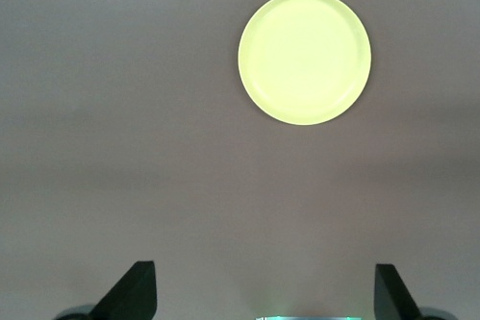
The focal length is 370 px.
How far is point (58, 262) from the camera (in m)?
0.637
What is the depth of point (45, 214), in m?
0.611
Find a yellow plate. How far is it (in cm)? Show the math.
Position in the image: (305, 47)
Endpoints: (239, 57), (370, 57)
Size in the image = 370 - 239 = 131 px
Actual size ≈ 18.3 cm
Depth = focal length · actual size / size in the image = 370 · 18.3 / 131 = 51.7 cm
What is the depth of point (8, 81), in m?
0.551
